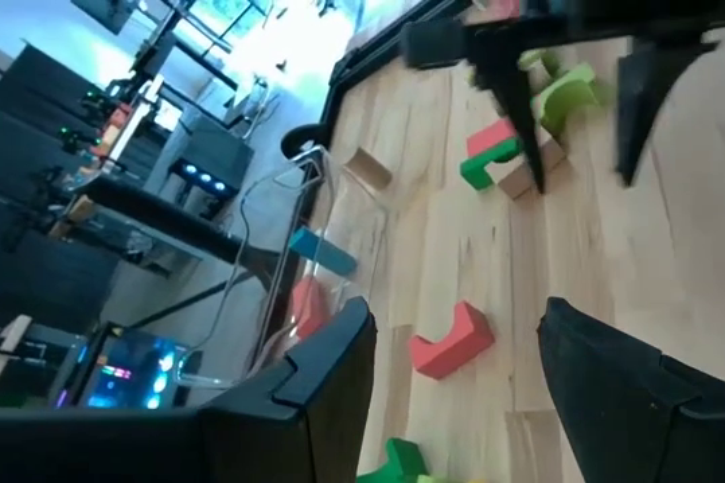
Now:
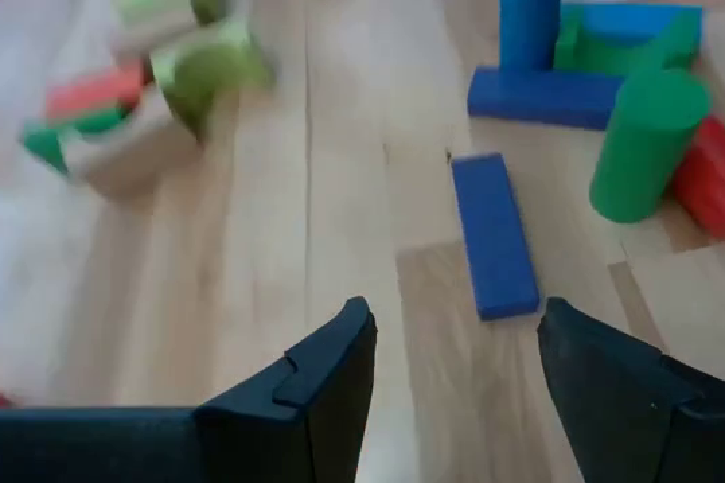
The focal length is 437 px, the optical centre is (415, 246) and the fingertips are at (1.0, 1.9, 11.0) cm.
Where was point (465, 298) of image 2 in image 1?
out of view
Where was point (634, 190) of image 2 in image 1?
out of view
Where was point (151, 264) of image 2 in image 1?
[550, 234]
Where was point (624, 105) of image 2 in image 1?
out of view
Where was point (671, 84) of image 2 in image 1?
out of view
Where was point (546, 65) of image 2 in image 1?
out of view
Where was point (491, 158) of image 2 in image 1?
out of view
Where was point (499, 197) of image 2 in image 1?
out of view
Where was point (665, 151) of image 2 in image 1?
out of view
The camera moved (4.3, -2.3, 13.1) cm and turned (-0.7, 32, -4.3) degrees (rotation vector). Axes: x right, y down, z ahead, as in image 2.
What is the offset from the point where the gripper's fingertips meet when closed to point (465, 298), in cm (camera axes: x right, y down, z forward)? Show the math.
Same point in image 1: out of view, so can't triangulate
Depth by eye ≈ 18.8 cm
Right of the camera = (x - centre x) × depth / focal length = (465 - 415) × 18.8 / 437 = 2.2 cm
Down from the camera = (y - centre y) × depth / focal length = (298 - 246) × 18.8 / 437 = 2.2 cm
From the fingertips = (right, down, depth) - fingertips = (2.2, 2.2, 18.8) - (1.0, 1.9, 11.0) = (1.2, 0.3, 7.8) cm
If I closed now, would that point be between the fingertips? no
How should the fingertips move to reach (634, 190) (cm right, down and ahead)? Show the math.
Same point in image 1: out of view, so can't triangulate
Depth by eye ≈ 17.2 cm
Right of the camera = (x - centre x) × depth / focal length = (634 - 415) × 17.2 / 437 = 8.6 cm
Down from the camera = (y - centre y) × depth / focal length = (190 - 246) × 17.2 / 437 = -2.2 cm
From the fingertips = (right, down, depth) - fingertips = (8.6, -2.2, 17.2) - (1.0, 1.9, 11.0) = (7.6, -4.1, 6.2) cm
If I closed now, would that point be between the fingertips? no
